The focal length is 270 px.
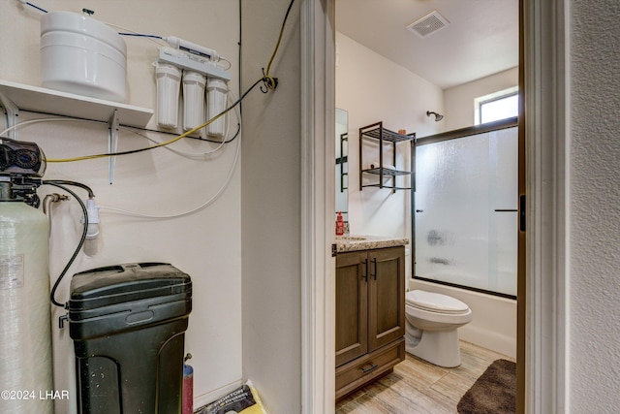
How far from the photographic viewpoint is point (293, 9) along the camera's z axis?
1.19 m

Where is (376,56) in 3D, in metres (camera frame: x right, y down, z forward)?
(0.67, -1.51, 2.70)

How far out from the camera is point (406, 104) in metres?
3.01

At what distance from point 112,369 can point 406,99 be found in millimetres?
3251

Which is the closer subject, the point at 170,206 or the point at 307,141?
the point at 307,141

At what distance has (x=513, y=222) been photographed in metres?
2.46

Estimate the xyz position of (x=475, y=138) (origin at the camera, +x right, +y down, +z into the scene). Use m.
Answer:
(1.67, -0.70, 2.72)

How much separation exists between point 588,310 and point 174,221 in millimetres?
1560

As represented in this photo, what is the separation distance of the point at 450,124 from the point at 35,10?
3.81 metres

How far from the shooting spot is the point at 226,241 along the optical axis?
5.29ft

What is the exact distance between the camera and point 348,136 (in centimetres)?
243

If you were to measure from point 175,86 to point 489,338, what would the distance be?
3.13 meters

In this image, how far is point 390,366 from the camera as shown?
1.86 meters

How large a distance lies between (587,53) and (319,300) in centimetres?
99

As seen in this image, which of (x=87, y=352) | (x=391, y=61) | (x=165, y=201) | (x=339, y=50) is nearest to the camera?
(x=87, y=352)

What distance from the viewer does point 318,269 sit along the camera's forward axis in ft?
3.51

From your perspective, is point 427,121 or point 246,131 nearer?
point 246,131

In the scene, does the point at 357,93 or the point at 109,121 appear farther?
the point at 357,93

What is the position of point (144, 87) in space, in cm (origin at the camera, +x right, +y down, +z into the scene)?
(-83, -60, 135)

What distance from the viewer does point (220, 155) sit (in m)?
1.59

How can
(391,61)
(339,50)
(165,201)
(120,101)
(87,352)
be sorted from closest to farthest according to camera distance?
(87,352)
(120,101)
(165,201)
(339,50)
(391,61)

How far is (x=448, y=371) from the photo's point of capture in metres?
2.03

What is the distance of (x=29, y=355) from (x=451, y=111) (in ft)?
13.6
